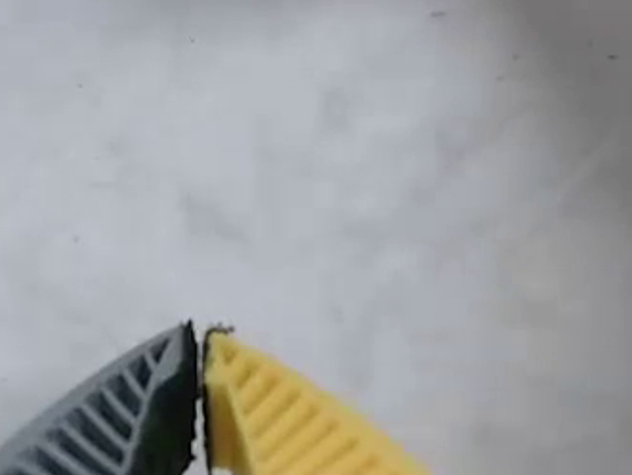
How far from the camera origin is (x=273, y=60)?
0.620 ft

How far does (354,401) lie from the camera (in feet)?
0.528

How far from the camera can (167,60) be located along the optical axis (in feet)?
0.632

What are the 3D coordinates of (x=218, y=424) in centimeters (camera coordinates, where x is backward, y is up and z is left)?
(-12.2, -2.7, 1.4)

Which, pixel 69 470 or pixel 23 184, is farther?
pixel 23 184

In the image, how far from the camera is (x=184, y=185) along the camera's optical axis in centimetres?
18.1

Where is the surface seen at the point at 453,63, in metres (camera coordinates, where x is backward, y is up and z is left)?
(-0.184, 0.037, -0.029)

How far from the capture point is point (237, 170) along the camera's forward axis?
7.10 inches

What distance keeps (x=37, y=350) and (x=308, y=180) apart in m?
0.065

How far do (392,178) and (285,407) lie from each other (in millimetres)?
71

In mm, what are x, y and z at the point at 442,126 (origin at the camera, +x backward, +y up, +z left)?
(-179, 23, -26)

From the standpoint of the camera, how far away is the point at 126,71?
19.3 centimetres

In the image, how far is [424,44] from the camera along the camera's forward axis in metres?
0.186

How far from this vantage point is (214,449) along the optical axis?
0.124 m

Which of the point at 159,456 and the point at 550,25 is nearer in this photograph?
the point at 159,456

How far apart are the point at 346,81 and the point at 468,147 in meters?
0.030

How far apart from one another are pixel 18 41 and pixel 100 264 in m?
0.063

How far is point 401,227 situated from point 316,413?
6.4 centimetres

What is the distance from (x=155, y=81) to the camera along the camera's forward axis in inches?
7.52

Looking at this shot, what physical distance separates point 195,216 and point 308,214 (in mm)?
24

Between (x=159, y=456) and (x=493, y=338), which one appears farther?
(x=493, y=338)
